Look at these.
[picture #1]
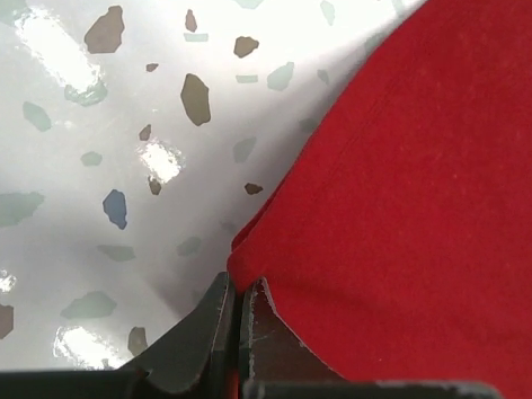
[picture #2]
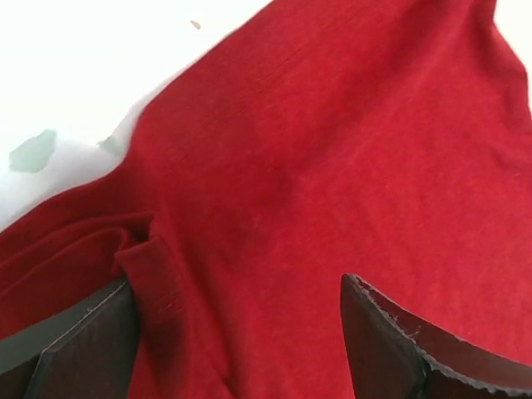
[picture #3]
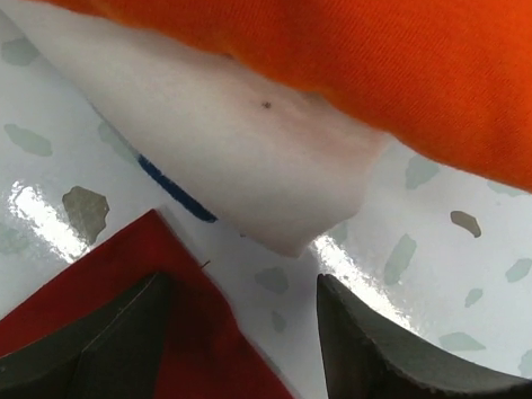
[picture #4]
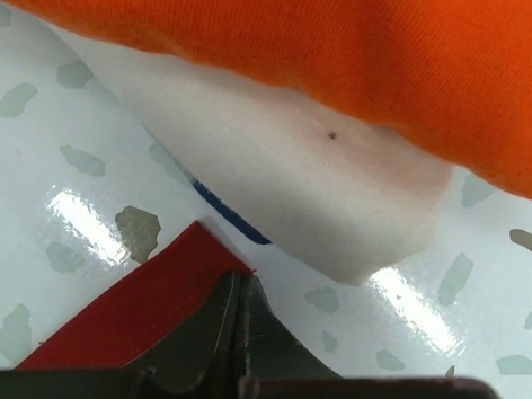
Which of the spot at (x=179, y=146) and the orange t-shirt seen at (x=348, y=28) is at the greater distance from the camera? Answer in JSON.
{"result": "spot at (x=179, y=146)"}
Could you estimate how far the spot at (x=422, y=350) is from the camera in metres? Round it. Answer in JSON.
{"result_m": 0.16}
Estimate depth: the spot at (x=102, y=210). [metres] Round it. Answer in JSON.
{"result_m": 0.15}
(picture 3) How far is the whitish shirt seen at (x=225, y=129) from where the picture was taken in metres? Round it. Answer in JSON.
{"result_m": 0.09}
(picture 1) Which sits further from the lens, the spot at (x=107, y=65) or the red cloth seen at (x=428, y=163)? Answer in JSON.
{"result": "red cloth seen at (x=428, y=163)"}
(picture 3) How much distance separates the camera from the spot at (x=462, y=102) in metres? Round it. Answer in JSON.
{"result_m": 0.07}
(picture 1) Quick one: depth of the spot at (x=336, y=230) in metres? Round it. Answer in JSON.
{"result_m": 0.22}
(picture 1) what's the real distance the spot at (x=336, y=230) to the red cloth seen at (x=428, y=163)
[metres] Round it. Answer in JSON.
{"result_m": 0.06}
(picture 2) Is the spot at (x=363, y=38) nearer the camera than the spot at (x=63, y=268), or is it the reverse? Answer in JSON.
{"result": "spot at (x=63, y=268)"}
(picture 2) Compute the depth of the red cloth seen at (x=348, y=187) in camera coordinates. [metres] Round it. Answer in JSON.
{"result_m": 0.20}
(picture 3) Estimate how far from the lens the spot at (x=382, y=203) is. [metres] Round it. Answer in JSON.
{"result_m": 0.16}
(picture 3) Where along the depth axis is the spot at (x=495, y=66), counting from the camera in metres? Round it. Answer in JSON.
{"result_m": 0.07}
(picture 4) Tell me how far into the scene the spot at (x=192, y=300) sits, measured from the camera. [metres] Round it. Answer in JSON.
{"result_m": 0.15}
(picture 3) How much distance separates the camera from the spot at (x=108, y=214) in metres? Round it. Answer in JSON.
{"result_m": 0.15}
